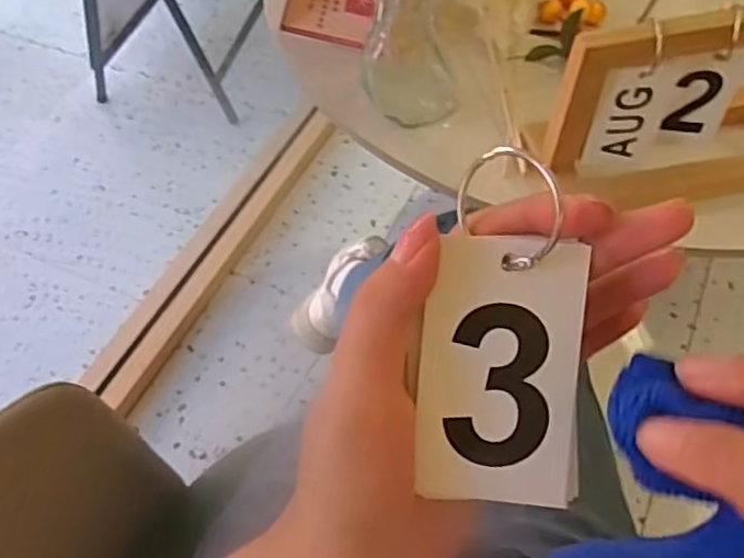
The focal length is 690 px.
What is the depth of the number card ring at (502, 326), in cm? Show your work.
Edge pixels: (511, 145), (490, 502)
Physical span ≈ 10.1 cm
Span in pixels = √((511 - 490)² + (502 - 145)²) = 358 px
Distance from the camera = focal length · physical span / span in pixels = 690 · 10.1 / 358 = 19.5 cm
